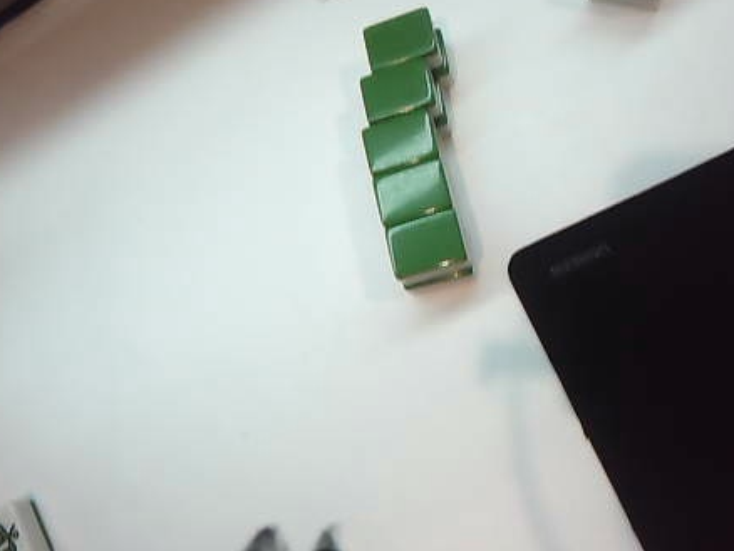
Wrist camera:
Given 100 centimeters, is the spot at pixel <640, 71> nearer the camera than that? Yes
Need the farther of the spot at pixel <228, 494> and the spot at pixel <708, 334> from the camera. spot at pixel <228, 494>
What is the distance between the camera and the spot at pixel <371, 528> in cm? 45.8
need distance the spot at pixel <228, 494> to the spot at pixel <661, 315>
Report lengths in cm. 28.6
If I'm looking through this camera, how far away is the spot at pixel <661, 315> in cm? 43.2
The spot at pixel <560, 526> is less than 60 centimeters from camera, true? Yes
